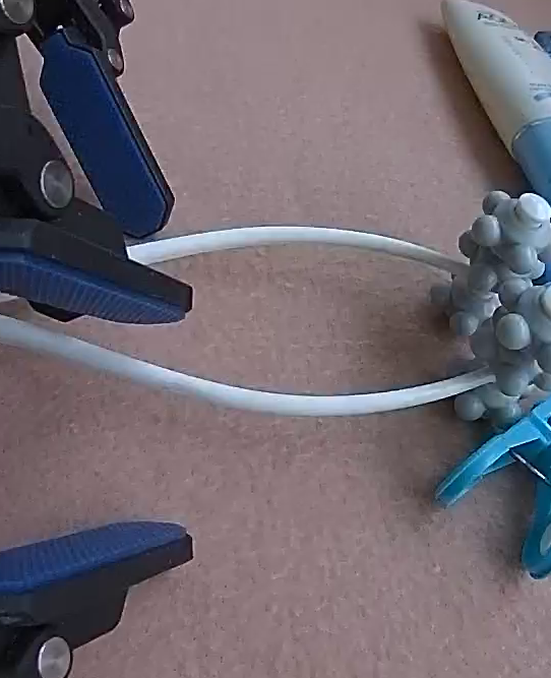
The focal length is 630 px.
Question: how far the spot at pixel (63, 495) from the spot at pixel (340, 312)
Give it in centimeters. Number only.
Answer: 8.3

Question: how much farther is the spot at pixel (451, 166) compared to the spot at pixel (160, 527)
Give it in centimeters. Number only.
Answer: 9.2

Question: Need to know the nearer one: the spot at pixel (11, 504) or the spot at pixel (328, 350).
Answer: spot at pixel (11, 504)

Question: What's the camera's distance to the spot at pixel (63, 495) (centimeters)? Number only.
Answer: 12.6

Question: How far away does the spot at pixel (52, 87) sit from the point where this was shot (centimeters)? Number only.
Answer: 14.4

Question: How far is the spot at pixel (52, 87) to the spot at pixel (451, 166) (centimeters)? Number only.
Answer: 13.4

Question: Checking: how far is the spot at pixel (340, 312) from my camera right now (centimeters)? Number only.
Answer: 16.4

